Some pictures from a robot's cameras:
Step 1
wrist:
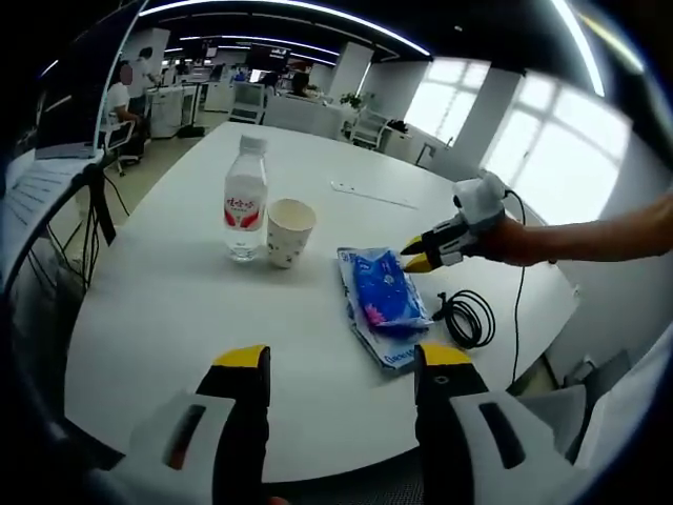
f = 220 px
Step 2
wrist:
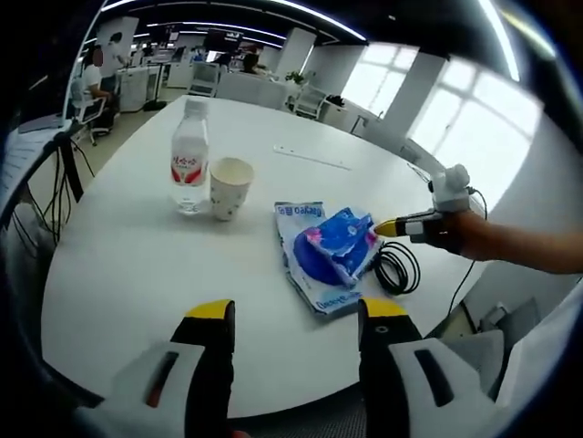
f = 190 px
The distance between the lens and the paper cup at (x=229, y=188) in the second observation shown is 0.24m.
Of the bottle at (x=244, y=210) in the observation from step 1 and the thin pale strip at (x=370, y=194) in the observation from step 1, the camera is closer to the bottle.
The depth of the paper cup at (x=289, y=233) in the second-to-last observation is 0.27m.
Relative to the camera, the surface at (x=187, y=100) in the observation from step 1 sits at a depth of 2.23m.
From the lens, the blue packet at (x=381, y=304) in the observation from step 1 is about 0.29m away.
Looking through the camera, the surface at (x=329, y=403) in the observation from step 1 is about 0.19m away.
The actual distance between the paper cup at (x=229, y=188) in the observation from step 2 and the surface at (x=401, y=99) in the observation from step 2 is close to 3.46m.
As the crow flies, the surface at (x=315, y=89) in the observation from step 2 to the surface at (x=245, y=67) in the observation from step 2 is 1.52m.
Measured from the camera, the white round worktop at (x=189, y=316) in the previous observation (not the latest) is 0.21m away.
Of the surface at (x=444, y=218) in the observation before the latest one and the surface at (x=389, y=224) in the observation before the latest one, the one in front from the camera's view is the surface at (x=389, y=224) in the observation before the latest one.
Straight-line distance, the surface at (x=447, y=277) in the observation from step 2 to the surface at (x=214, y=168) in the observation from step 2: 0.64m.
